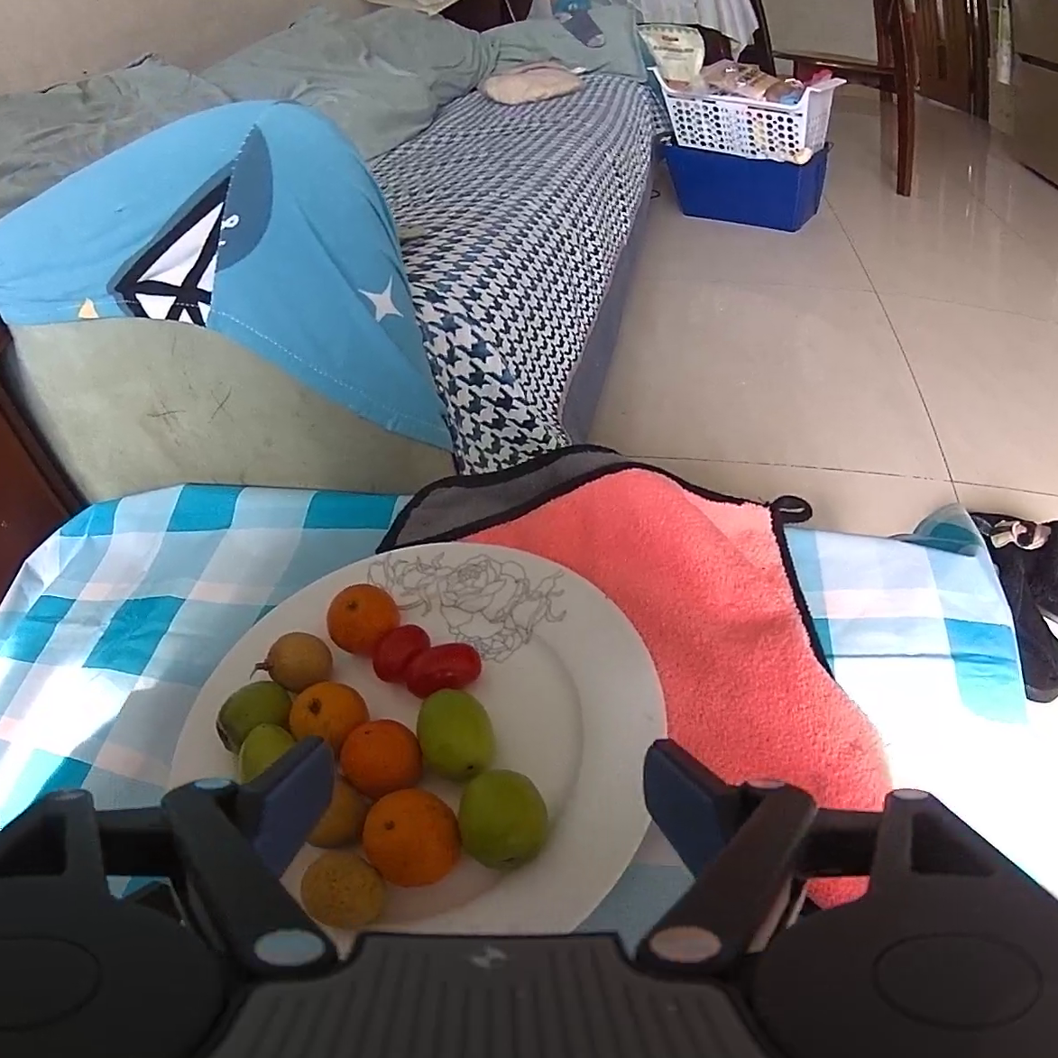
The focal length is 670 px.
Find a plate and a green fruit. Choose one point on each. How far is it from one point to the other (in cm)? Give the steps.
Plate: at (604, 708), depth ~ 24.1 cm
Green fruit: at (502, 816), depth ~ 20.3 cm
Difference across the image ~ 4.7 cm
Depth difference = 24.1 - 20.3 = 3.8 cm
Total distance = sqrt(difference across the image**2 + depth difference**2) = sqrt(4.7**2 + 3.8**2) = 6.0 cm
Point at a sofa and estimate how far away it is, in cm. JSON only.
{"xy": [496, 256], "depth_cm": 53.0}
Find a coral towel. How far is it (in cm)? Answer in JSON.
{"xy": [722, 636], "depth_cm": 23.5}
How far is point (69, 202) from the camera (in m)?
0.284
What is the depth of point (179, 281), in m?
0.307
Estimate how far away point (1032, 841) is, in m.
0.179
